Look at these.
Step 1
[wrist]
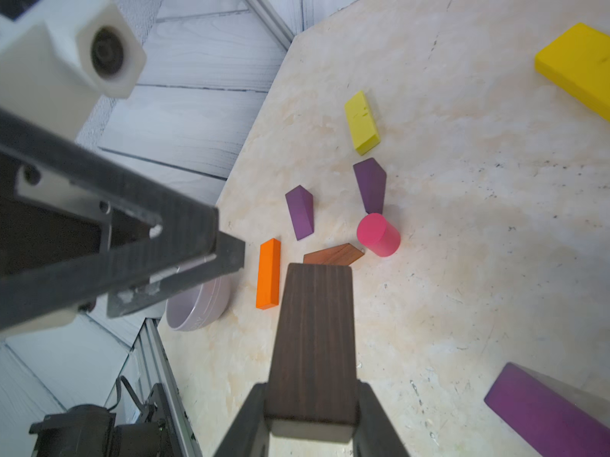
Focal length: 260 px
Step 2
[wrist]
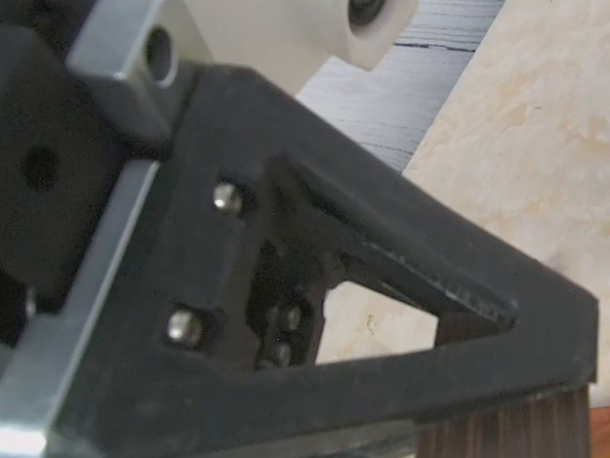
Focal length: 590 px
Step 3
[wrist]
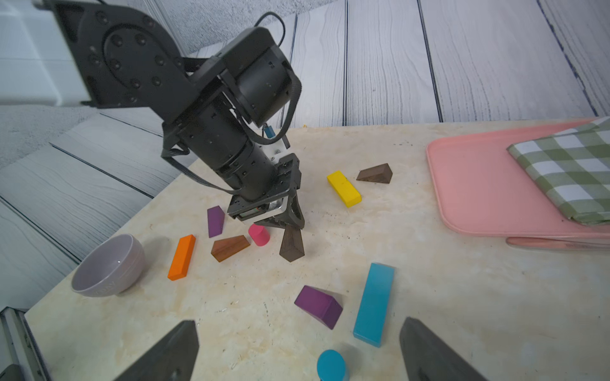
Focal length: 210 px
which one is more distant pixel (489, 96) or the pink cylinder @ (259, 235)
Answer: pixel (489, 96)
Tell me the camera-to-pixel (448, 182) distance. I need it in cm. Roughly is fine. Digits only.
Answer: 35
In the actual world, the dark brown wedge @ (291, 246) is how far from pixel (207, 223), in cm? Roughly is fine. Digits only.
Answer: 26
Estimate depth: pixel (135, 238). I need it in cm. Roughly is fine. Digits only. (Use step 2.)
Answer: 9
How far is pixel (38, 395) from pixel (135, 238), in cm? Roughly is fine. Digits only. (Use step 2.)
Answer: 2
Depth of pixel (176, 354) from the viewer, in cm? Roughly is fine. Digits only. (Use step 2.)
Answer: 8
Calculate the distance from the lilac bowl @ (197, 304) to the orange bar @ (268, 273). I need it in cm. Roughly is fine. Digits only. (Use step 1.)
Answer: 10
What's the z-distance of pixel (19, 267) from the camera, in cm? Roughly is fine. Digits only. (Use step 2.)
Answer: 9
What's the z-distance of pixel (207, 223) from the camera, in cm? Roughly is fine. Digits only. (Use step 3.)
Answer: 48
